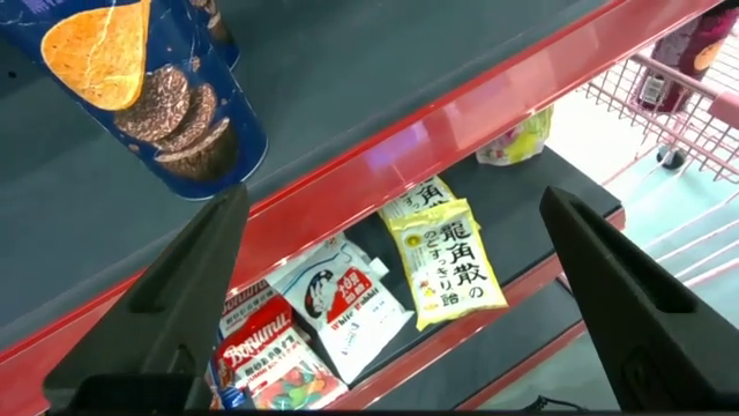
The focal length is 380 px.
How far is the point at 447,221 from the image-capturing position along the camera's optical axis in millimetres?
622

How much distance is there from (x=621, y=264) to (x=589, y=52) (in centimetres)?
20.5

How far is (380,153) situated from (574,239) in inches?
5.11

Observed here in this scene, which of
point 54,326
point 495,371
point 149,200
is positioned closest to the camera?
point 54,326

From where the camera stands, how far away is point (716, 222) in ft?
3.53

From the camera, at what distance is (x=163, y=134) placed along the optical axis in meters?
0.18

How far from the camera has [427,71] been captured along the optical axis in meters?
0.23

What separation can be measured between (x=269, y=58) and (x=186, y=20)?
12.2 cm

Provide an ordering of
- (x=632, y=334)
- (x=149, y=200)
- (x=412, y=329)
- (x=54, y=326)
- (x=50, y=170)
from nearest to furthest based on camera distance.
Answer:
(x=632, y=334) < (x=54, y=326) < (x=149, y=200) < (x=50, y=170) < (x=412, y=329)

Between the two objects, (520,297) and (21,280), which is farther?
(520,297)

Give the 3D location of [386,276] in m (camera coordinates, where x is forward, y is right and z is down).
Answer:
(0.607, 0.027, 0.094)

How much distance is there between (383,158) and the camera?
8.72 inches

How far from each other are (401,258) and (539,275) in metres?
0.22

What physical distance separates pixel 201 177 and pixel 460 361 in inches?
32.81

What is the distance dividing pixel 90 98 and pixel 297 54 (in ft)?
0.49

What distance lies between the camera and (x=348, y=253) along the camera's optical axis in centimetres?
60.0

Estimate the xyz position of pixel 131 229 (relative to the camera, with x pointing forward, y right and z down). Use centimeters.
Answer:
(21.5, -13.5, 0.7)

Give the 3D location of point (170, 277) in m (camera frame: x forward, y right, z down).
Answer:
(0.090, -0.047, 0.014)

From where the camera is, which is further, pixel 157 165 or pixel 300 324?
pixel 300 324

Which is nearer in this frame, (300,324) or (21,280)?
(21,280)

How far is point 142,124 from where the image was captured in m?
0.17

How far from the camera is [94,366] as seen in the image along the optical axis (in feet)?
0.22

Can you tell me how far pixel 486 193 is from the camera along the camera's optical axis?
0.66 meters
